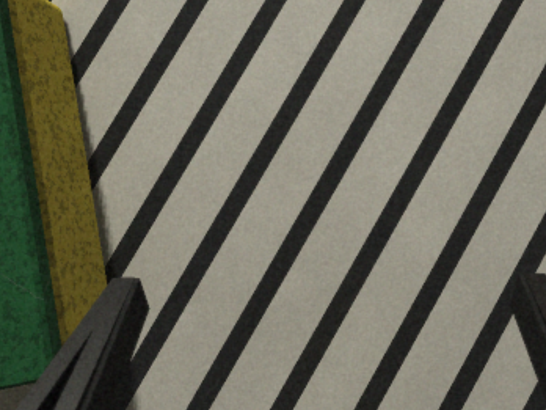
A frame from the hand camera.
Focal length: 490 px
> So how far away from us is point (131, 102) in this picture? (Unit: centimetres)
about 16 centimetres
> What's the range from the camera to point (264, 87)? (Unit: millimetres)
about 150 millimetres
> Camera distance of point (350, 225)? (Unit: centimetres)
about 15 centimetres
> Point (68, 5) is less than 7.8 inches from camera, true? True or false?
true
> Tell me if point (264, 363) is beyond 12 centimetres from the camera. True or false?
true
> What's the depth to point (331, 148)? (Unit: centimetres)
about 15 centimetres
